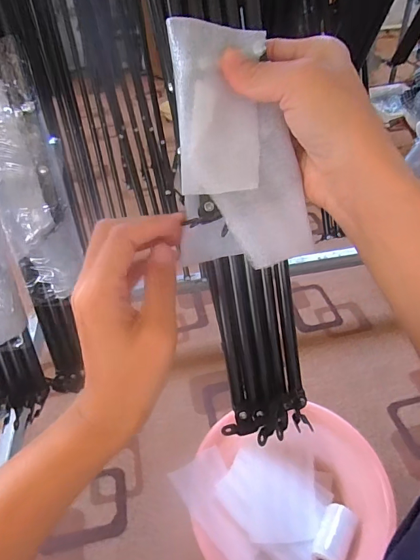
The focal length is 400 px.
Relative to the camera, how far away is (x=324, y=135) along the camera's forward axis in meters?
0.191

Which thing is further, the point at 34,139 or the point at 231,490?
the point at 231,490

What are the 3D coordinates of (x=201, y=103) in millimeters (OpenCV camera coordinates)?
(-5, -99, 223)

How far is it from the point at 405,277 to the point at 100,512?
0.882 metres

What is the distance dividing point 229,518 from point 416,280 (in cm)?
69.7

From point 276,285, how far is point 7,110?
0.233 metres

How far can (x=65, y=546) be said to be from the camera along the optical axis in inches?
31.80

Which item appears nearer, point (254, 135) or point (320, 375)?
point (254, 135)

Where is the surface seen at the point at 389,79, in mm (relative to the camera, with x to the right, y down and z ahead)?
(1109, -1238, 2445)

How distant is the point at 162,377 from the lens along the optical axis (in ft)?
0.726

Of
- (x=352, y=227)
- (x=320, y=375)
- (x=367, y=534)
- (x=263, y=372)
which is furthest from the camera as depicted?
(x=320, y=375)

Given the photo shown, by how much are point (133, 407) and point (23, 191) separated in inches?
7.39

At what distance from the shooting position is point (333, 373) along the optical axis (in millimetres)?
1067

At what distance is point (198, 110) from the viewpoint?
223 millimetres

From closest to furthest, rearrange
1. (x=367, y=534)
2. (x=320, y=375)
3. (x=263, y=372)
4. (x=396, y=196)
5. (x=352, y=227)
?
(x=396, y=196), (x=352, y=227), (x=263, y=372), (x=367, y=534), (x=320, y=375)

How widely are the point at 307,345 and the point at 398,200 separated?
109.4cm

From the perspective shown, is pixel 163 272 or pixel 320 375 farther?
pixel 320 375

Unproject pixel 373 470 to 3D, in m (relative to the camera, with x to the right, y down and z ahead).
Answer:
(0.312, 0.364, 0.758)

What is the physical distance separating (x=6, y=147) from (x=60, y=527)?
82.4cm

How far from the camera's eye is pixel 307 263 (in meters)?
0.427

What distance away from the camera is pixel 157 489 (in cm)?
85.8

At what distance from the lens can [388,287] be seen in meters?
0.213

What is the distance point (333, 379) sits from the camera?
105.4cm
